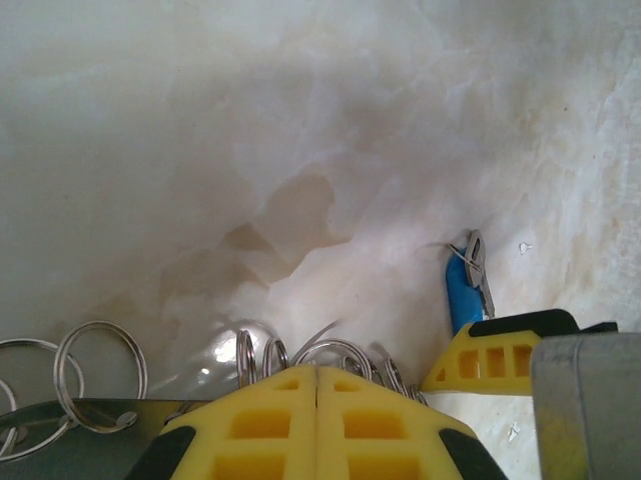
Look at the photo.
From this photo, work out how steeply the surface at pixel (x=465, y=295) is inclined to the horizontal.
approximately 11°
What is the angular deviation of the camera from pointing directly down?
approximately 40°
